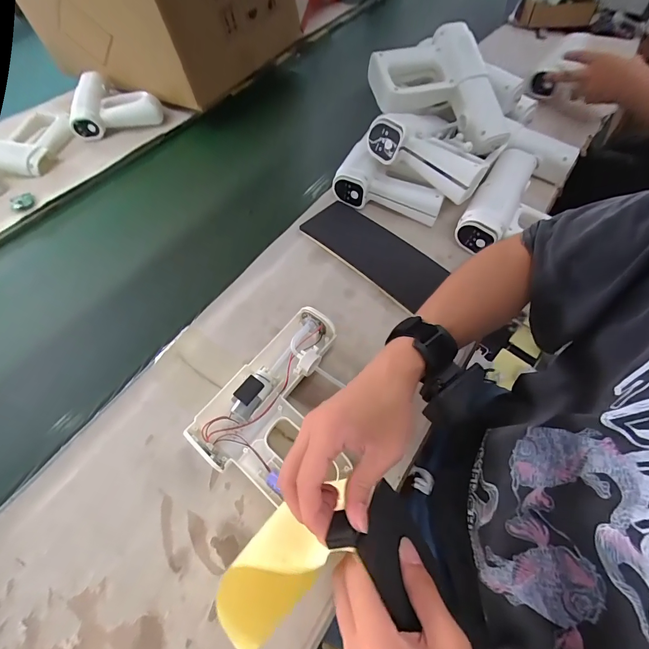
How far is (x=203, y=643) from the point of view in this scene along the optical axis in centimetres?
32.8

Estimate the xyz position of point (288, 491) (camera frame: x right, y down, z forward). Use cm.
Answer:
(-2.6, 12.3, 26.4)

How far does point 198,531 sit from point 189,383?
17.0cm

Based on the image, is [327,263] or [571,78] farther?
[571,78]

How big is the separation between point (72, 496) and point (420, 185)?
617mm

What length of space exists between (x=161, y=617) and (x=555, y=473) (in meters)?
0.388

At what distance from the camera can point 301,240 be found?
1.933 feet

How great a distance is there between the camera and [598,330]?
0.321 m

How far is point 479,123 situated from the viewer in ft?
2.074

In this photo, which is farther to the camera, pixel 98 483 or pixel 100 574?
pixel 98 483

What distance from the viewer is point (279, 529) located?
0.948ft

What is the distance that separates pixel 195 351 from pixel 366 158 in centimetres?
40.5

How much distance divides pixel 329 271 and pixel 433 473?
0.335 meters

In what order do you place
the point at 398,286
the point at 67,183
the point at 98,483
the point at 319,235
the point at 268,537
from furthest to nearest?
1. the point at 67,183
2. the point at 319,235
3. the point at 398,286
4. the point at 98,483
5. the point at 268,537

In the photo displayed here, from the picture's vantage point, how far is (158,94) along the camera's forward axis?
2.618ft

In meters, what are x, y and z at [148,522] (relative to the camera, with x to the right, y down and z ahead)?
(-0.186, 0.210, 0.383)

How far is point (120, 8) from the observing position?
26.01 inches

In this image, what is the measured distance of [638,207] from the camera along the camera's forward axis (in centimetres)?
27.6

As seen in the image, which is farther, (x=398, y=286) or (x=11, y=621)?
(x=398, y=286)

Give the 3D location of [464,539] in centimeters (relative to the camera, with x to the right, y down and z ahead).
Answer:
(17.3, 26.3, 43.8)

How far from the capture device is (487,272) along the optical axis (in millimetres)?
372

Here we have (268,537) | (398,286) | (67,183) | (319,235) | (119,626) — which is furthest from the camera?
(67,183)

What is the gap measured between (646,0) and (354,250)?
4.125 ft
